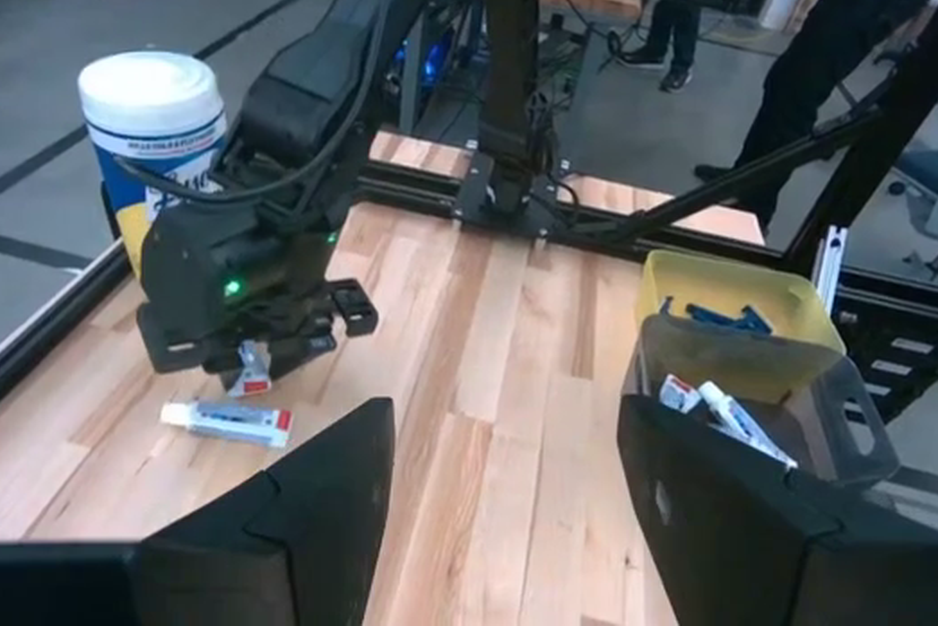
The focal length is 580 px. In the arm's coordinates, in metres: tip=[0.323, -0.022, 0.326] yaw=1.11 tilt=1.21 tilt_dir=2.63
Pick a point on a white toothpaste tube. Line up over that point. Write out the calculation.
White toothpaste tube: at (228, 420)
Going straight down, the gripper lands: below the image
Gap right in the image: about -0.163 m
Gap up in the image: about 0.233 m
Image right, in the arm's axes = (cos(yaw), sin(yaw)) = (cos(1.11), sin(1.11)) = (0.445, 0.896)
Image up, in the arm's axes = (-sin(yaw), cos(yaw)) = (-0.896, 0.445)
Move = gap right * image right + gap up * image up = -0.163 * (0.445, 0.896) + 0.233 * (-0.896, 0.445) = (-0.281, -0.042) m
New position = tip + move = (0.323, -0.022) + (-0.281, -0.042) = (0.042, -0.064) m
Length of the move = sqrt((-0.281)^2 + (-0.042)^2) = 0.284 m
Lined up to begin with (within 0.02 m)? 0.284 >= 0.02, so no
